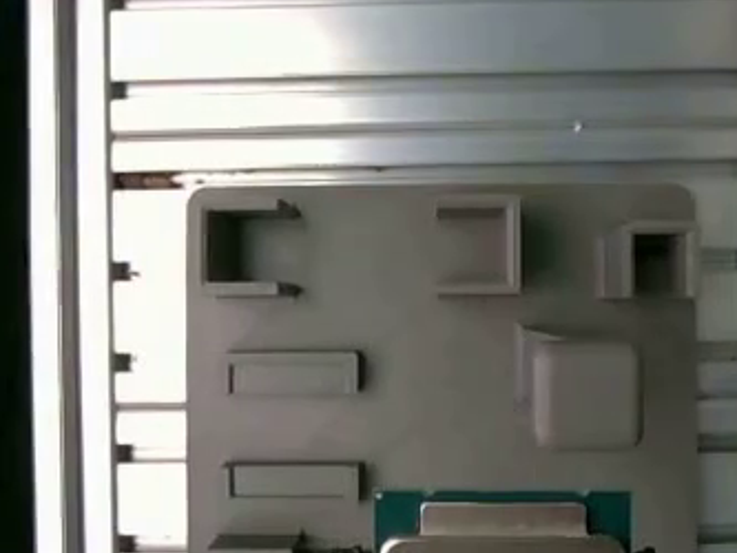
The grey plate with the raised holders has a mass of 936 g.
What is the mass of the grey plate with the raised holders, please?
The grey plate has a mass of 936 g.
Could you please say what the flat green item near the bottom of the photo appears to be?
It appears to be a green circuit board, partly covered by a lighter piece.
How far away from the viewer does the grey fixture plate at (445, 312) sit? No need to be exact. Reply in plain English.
Relative to the camera, the grey fixture plate at (445, 312) sits at a depth of 37 centimeters.
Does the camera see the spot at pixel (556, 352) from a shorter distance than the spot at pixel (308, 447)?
yep
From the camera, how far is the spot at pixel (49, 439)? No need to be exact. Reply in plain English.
The spot at pixel (49, 439) appears at a camera distance of 39 centimeters.
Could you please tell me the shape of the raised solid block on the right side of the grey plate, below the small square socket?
It is roughly square with rounded corners.
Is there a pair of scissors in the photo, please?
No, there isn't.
